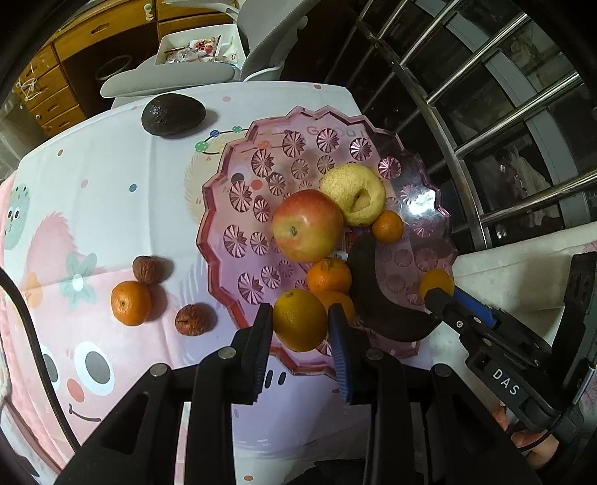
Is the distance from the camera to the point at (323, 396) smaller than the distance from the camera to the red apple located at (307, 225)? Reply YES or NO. NO
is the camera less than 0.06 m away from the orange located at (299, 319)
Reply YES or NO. NO
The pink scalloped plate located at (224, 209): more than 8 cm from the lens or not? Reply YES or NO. YES
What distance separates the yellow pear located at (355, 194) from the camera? 0.215 m
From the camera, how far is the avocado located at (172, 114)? 0.203 m
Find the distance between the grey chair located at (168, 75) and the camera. 0.234 m
